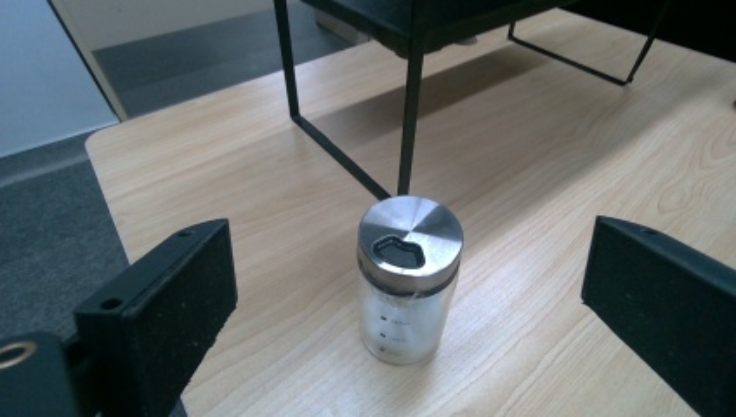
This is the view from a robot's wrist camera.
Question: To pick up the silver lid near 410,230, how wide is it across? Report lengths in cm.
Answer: 6.9 cm, roughly.

